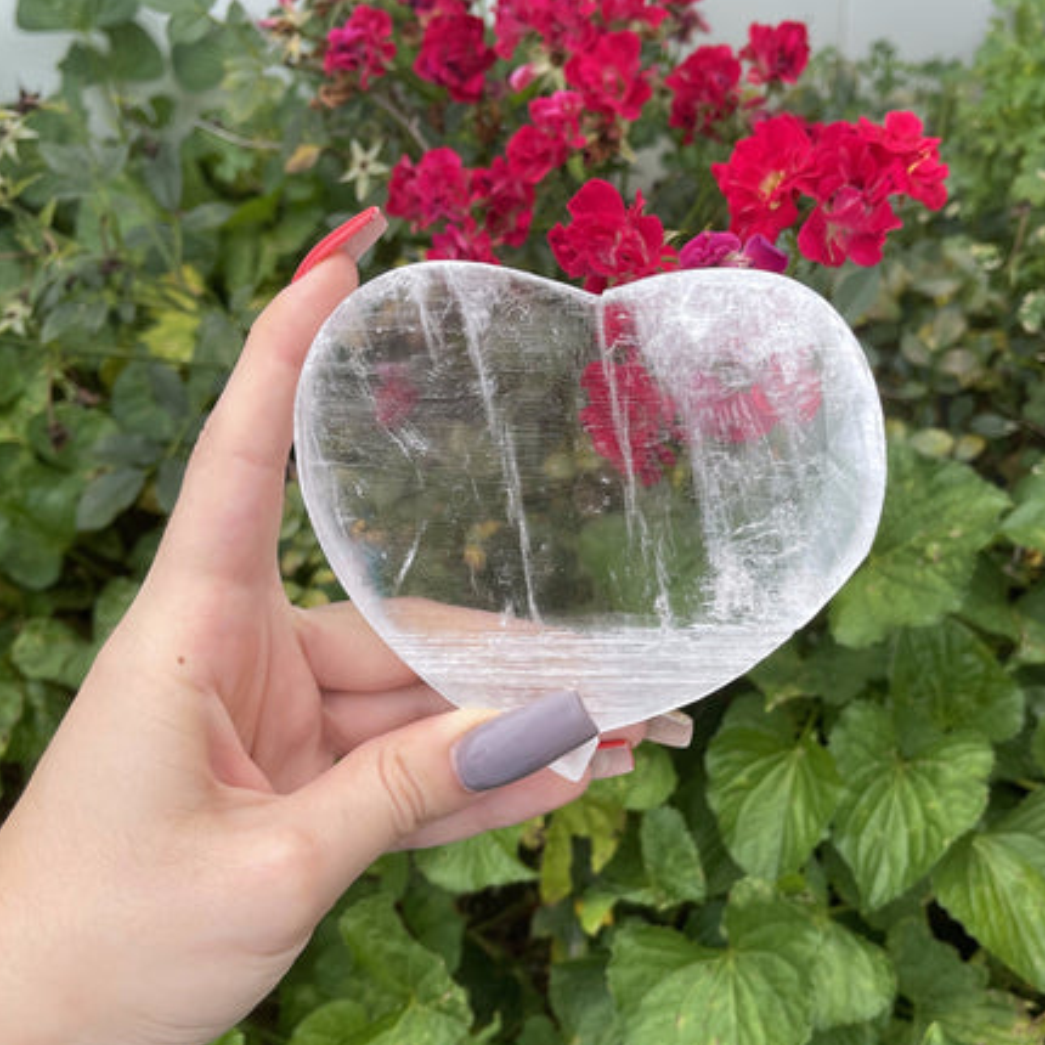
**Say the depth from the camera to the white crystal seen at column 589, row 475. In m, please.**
0.325 m.

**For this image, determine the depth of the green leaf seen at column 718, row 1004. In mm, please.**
410 mm.

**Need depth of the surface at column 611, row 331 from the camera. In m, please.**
0.321 m.

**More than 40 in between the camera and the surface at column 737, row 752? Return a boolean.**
False

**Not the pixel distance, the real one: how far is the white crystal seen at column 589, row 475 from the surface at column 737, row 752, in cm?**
15.2 cm.

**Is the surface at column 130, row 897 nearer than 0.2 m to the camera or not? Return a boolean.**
False

